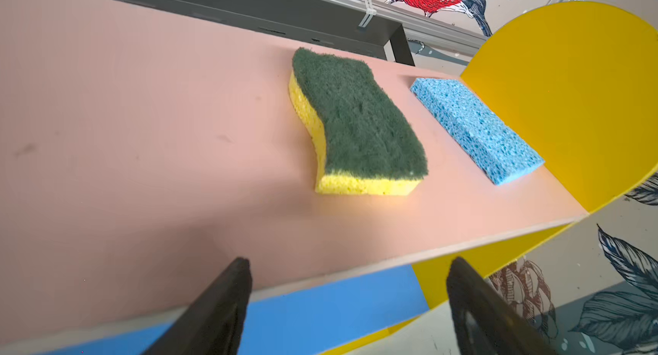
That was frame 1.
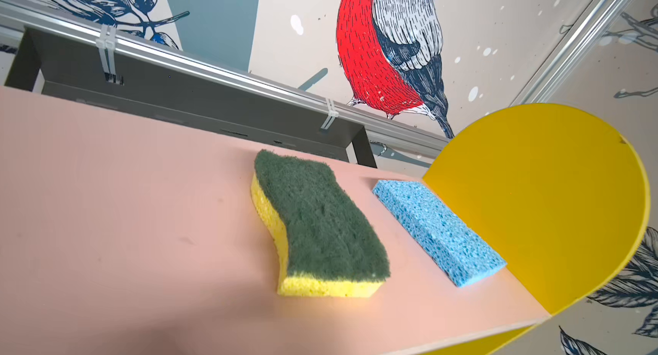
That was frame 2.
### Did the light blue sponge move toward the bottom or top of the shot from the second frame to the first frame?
top

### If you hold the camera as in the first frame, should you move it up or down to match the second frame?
up

